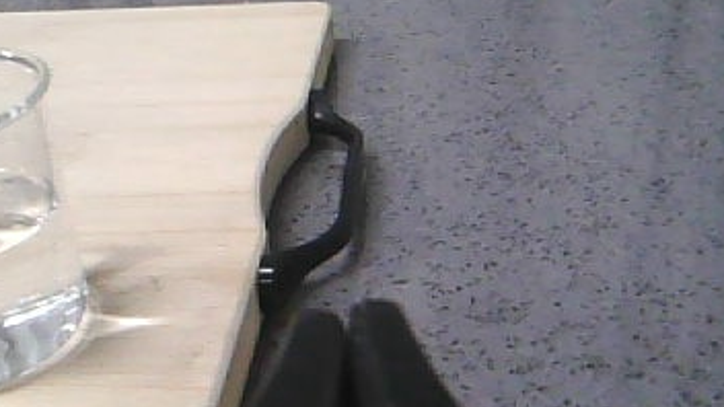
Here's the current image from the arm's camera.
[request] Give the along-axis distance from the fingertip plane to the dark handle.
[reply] ~13.0 cm.
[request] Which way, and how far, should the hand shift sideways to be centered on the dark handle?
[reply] Left: 1.8 cm.
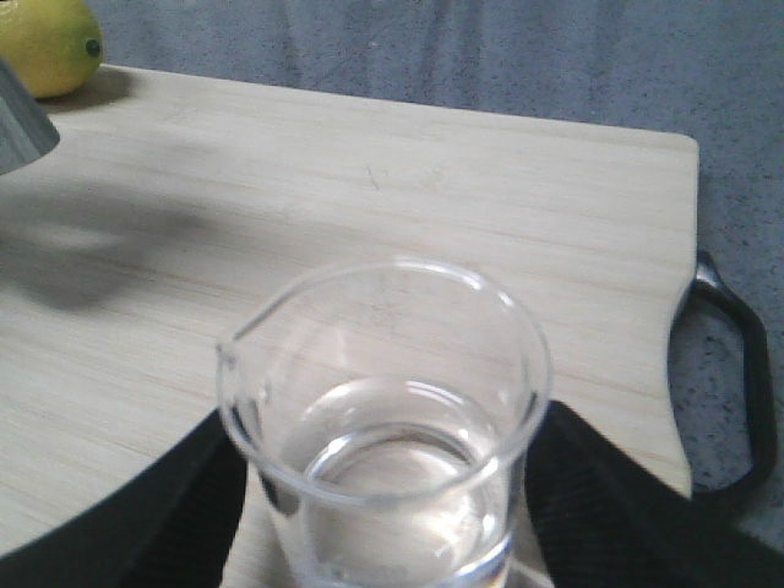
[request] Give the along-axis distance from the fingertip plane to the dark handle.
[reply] ~1.5 cm.
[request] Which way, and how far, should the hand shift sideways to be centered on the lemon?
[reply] Left: 16.6 cm.
